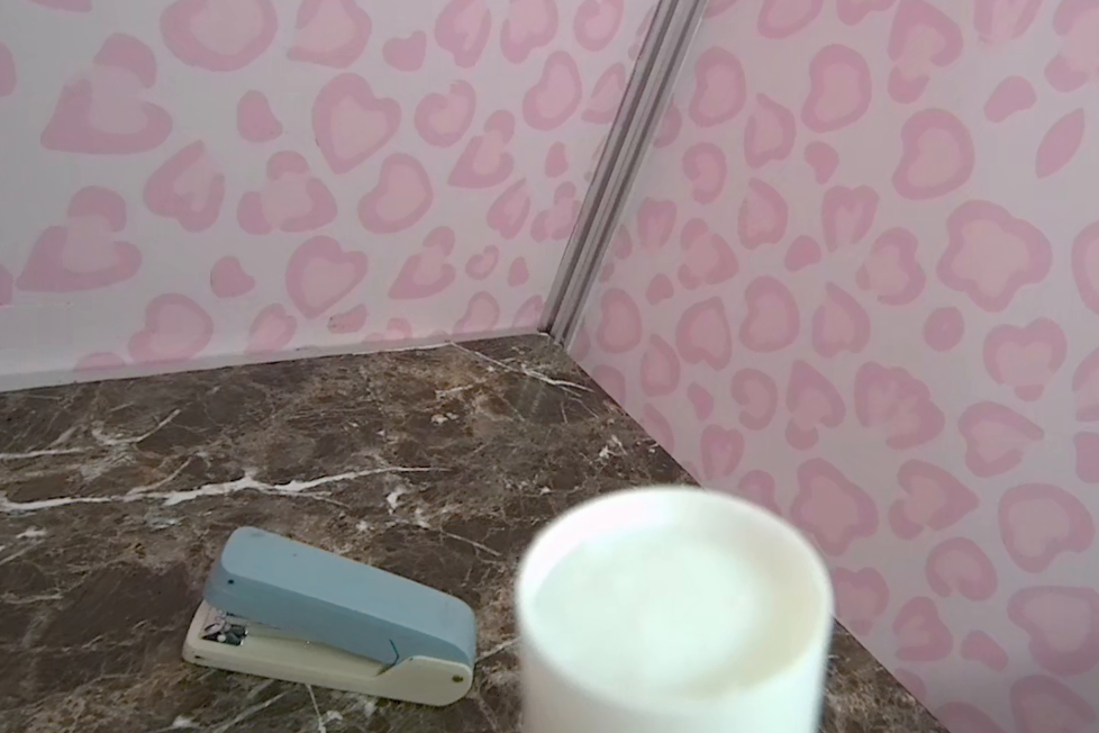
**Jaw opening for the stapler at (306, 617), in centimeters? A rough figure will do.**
7 centimeters.

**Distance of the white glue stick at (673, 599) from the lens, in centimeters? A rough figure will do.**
6 centimeters.

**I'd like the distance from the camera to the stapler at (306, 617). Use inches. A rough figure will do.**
16 inches.

